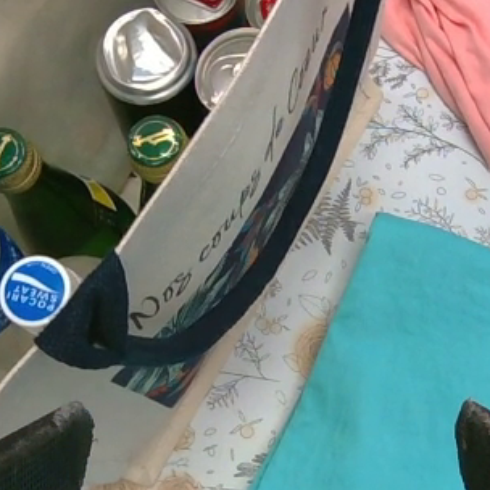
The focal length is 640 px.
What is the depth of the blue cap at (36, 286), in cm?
24.7
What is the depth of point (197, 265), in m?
0.25
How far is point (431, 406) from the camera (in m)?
0.41
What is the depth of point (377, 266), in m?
0.42
